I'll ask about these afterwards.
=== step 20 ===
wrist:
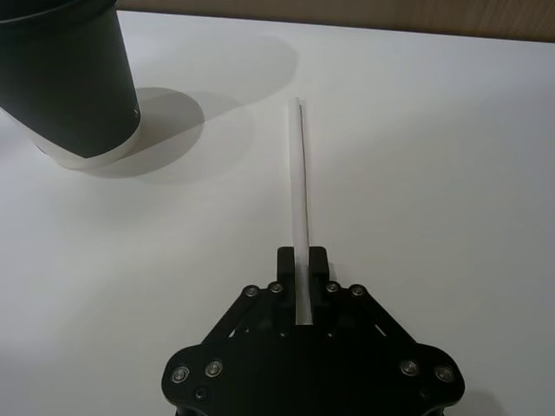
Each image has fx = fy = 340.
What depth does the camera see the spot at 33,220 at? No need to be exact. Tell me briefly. Around 8 inches.
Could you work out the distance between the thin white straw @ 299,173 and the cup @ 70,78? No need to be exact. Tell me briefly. Close to 5 inches.
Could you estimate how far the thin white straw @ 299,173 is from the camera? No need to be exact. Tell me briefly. It's 8 inches away.
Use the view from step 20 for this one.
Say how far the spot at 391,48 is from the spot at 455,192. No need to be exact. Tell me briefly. ~7 inches
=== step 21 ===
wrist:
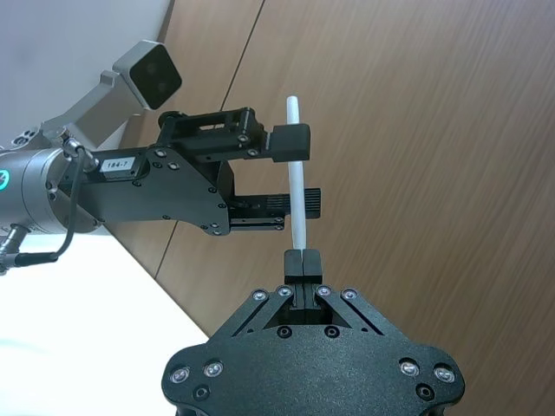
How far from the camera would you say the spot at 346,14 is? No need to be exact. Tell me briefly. The spot at 346,14 sits about 25 inches away.
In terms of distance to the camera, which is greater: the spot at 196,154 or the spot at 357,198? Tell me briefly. That's the spot at 357,198.
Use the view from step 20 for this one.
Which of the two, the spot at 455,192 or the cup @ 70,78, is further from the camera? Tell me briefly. the spot at 455,192
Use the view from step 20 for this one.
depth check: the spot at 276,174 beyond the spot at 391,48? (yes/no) no
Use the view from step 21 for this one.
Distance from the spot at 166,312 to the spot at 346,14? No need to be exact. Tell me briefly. Best guess: 28 inches.
